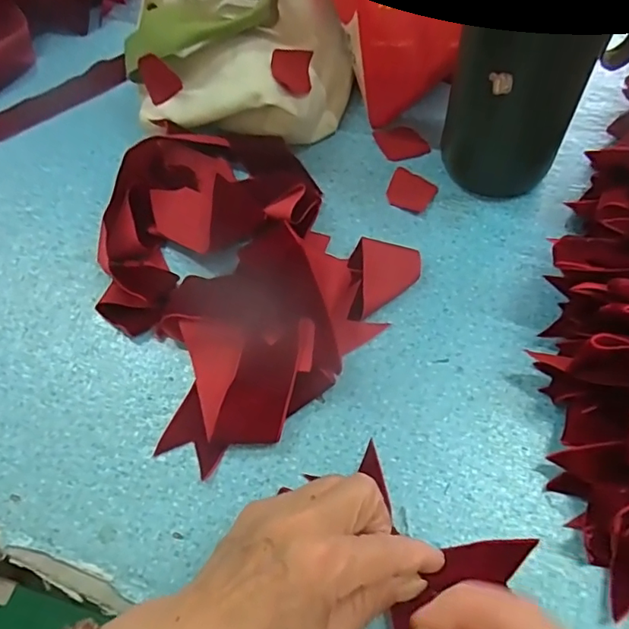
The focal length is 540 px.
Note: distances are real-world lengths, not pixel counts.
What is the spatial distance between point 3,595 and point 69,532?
20.4cm

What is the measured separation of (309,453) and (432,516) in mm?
76

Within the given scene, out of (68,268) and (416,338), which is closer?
(416,338)

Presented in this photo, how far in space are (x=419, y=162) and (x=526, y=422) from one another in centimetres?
21.6

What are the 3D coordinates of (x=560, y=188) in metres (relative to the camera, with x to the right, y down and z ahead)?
(0.183, -0.094, 0.404)

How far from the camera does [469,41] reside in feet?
1.097

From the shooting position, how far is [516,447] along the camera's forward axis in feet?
1.019

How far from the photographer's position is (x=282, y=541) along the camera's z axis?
238 millimetres

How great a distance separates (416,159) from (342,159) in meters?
0.058

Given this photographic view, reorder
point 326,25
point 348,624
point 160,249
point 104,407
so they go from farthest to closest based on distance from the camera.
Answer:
point 326,25
point 160,249
point 104,407
point 348,624

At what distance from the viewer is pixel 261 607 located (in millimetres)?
224

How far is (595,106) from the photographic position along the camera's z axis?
43.8 cm

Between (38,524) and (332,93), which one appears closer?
(38,524)

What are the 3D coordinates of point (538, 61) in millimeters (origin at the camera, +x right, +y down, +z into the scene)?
(134, -151, 325)

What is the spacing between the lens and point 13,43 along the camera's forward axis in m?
0.516

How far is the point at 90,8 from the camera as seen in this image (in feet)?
1.731

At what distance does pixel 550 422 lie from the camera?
0.316 m

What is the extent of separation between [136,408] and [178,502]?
66mm

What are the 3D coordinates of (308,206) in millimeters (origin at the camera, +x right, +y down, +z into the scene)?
(-4, -75, 376)

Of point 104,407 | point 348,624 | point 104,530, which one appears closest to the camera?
point 348,624

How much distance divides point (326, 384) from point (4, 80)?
16.84 inches

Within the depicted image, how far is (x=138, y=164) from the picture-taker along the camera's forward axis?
39.7cm
